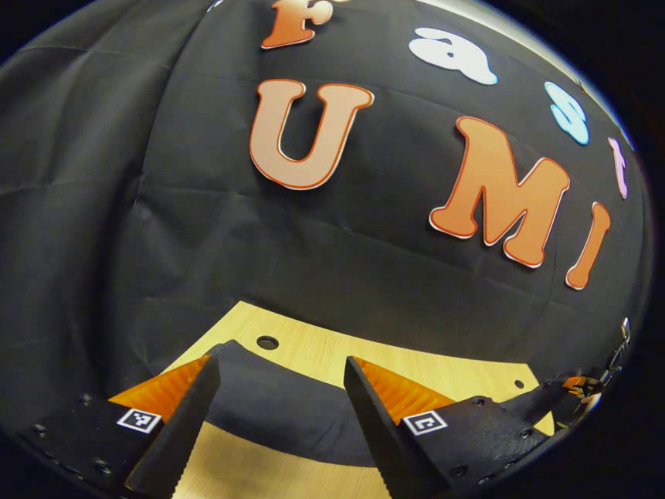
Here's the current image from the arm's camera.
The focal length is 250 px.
From the camera's viewpoint, the closer of the wooden table at (330, 358) and the dark jeans at (284, 412) is the dark jeans.
The z-distance from the camera to pixel (172, 255) is 62.4 cm.
The photo places pixel (307, 343) at a depth of 61.3 cm.
